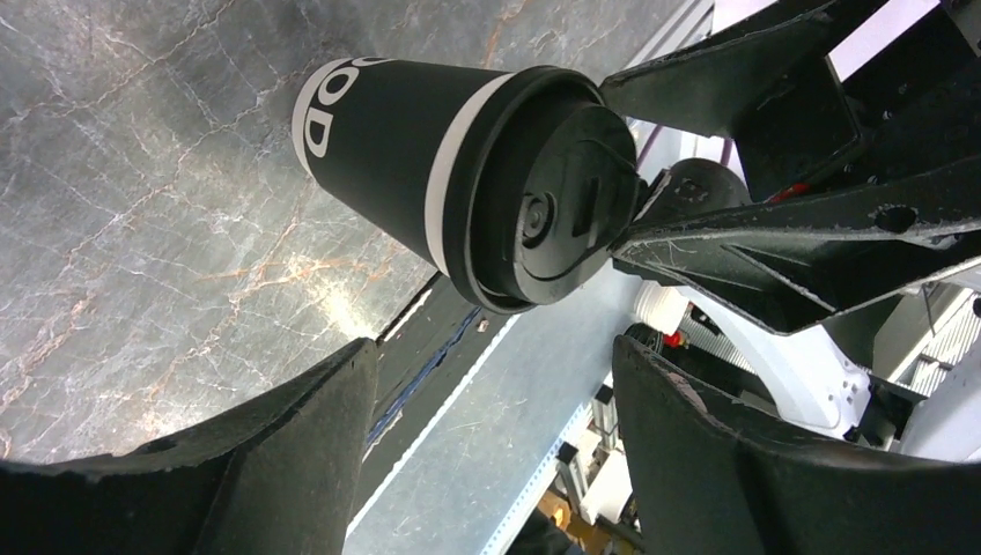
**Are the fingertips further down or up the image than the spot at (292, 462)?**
up

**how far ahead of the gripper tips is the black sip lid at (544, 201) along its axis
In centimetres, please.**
about 3.9 cm

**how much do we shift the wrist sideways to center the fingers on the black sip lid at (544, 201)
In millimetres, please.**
right: 17 mm

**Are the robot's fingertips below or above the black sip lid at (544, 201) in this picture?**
below

